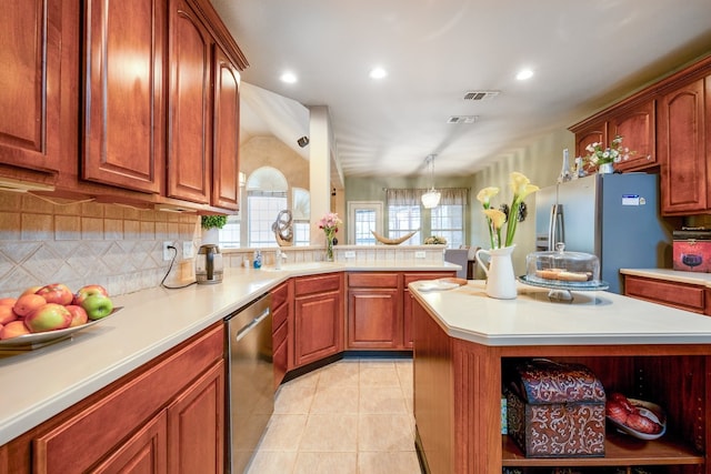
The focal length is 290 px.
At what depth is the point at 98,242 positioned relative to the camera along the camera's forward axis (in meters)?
1.33

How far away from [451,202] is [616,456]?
24.1 ft

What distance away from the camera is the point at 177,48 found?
140 cm

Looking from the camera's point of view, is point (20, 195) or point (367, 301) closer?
point (20, 195)

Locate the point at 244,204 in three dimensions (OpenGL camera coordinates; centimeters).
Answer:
(-243, 71, -647)

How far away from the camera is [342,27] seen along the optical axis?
7.15 feet

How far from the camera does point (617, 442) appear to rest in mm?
953

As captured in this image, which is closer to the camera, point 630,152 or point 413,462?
point 413,462

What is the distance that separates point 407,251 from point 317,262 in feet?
3.39

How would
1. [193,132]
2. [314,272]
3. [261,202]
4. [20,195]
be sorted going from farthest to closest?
[261,202]
[314,272]
[193,132]
[20,195]

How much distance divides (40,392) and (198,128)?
1.38 metres

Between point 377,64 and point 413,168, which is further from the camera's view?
point 413,168

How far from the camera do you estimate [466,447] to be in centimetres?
88

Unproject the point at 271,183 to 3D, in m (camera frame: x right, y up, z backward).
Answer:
(-1.90, 1.21, -6.66)

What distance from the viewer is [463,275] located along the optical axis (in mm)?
5262

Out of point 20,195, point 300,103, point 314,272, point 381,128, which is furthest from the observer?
point 381,128

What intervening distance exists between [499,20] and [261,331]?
2.65 m

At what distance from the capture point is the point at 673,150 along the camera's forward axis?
2.56 m

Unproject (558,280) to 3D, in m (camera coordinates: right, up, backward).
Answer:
(0.81, -0.17, -1.17)

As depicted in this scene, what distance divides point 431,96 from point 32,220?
11.1 ft

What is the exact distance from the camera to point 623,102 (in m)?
2.94

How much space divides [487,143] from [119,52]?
518 centimetres

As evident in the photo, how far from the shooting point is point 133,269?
1523 mm
